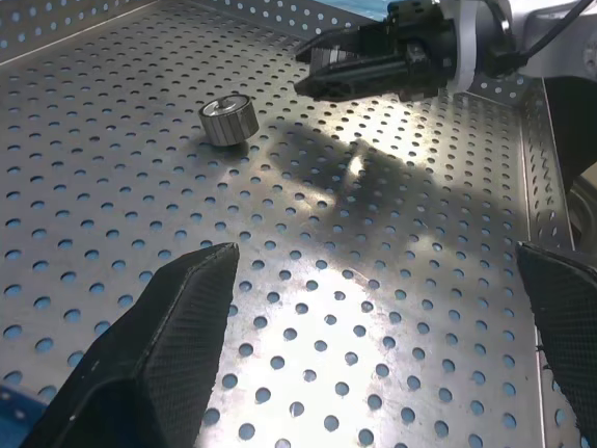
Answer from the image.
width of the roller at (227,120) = 35 mm
